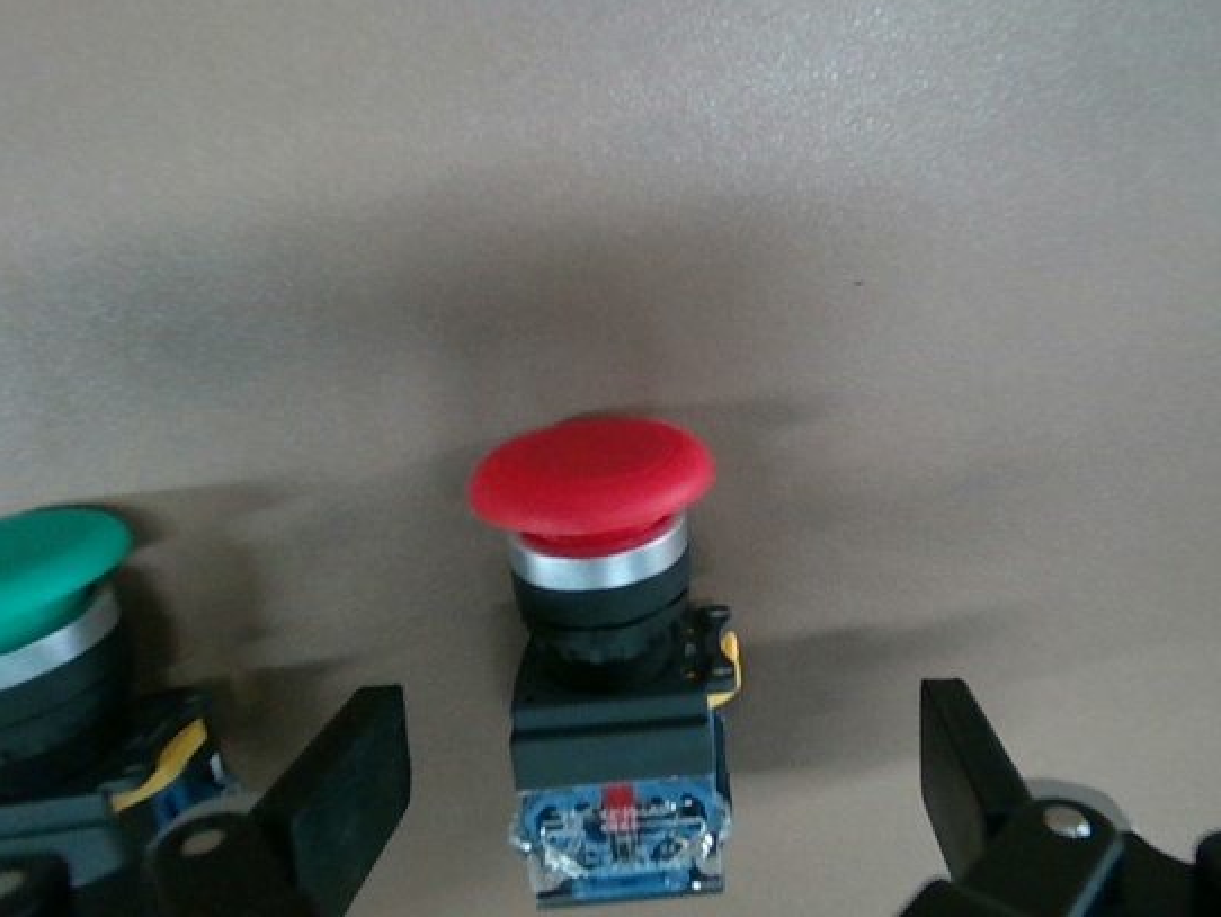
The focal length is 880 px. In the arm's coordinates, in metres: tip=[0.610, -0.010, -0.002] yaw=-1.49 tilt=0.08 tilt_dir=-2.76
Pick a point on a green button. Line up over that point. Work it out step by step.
Green button: pixel (57, 550)
Going straight down, the gripper lands at: (664, 697)
Gap right in the image ≈ -0.100 m
Gap up in the image ≈ 0.035 m
Image right, in the arm's axes = (cos(yaw), sin(yaw)) = (cos(-1.49), sin(-1.49)) = (0.081, -0.997)
Image up, in the arm's axes = (-sin(yaw), cos(yaw)) = (0.997, 0.081)
Move = gap right · image right + gap up · image up = -0.100 · (0.081, -0.997) + 0.035 · (0.997, 0.081) = (0.027, 0.103) m
Goal = tip + move = (0.610, -0.010) + (0.027, 0.103) = (0.637, 0.093) m
Length of the move = √(0.027² + 0.103²) = 0.106 m
Lined up already (within 0.02 m)? 0.106 ≥ 0.02, so no
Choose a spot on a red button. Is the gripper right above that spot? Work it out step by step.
Red button: pixel (589, 487)
Going straight down, the gripper lands at: (664, 697)
Gap right in the image ≈ -0.010 m
Gap up in the image ≈ 0.047 m
Image right, in the arm's axes = (cos(yaw), sin(yaw)) = (cos(-1.49), sin(-1.49)) = (0.081, -0.997)
Image up, in the arm's axes = (-sin(yaw), cos(yaw)) = (0.997, 0.081)
Move = gap right · image right + gap up · image up = -0.010 · (0.081, -0.997) + 0.047 · (0.997, 0.081) = (0.046, 0.014) m
Goal = tip + move = (0.610, -0.010) + (0.046, 0.014) = (0.656, 0.004) m
Length of the move = √(0.046² + 0.014²) = 0.048 m
Lined up (within 0.02 m)? 0.048 ≥ 0.02, so no
